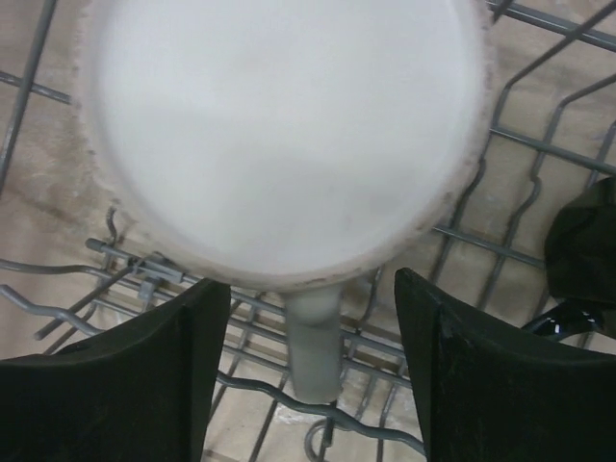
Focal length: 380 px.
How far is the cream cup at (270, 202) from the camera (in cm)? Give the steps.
Physical size: about 8.1 cm
Opposite edges: (115, 202), (453, 202)
Size in the image = 453 - 115 = 338 px
Distance = focal length * physical size / size in the image = 380 * 8.1 / 338 = 9.1 cm
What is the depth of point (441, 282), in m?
0.20
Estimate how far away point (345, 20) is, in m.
0.08
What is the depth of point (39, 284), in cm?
21.8
